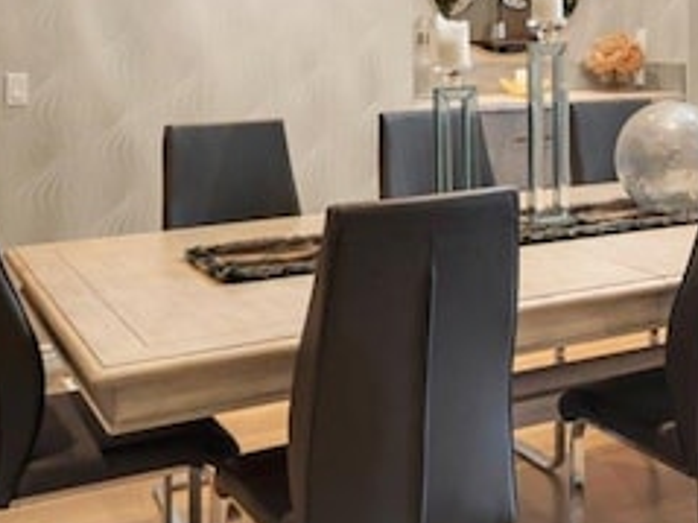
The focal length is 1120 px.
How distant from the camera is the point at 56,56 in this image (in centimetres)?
419

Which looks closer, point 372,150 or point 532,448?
point 532,448

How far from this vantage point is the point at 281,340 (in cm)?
196

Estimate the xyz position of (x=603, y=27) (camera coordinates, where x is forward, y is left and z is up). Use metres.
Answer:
(5.97, -1.40, 1.29)

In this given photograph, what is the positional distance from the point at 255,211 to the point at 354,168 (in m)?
1.48

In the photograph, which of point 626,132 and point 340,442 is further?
point 626,132

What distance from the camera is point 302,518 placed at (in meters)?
1.90

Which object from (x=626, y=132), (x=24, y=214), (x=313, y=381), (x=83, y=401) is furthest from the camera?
(x=24, y=214)

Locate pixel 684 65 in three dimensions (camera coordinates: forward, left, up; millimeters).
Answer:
(5889, -1829, 1061)

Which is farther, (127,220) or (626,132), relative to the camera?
(127,220)

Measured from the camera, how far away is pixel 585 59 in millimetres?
5925

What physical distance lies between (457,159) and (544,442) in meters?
1.20

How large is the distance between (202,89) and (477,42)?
181cm

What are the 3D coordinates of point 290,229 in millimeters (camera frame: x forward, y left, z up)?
(2957, 149, 90)

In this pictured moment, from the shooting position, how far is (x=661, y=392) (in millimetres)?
2512

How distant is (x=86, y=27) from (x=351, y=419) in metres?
2.78

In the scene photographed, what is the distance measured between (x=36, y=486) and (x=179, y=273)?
1.75 ft

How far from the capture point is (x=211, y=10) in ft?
14.4

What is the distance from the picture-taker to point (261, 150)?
3.38 metres

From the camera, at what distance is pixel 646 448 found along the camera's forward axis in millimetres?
2348

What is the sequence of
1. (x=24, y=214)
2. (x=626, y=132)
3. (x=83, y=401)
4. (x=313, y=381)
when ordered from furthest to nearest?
(x=24, y=214)
(x=626, y=132)
(x=83, y=401)
(x=313, y=381)

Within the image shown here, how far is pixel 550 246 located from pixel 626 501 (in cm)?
89

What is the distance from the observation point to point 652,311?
89.8 inches
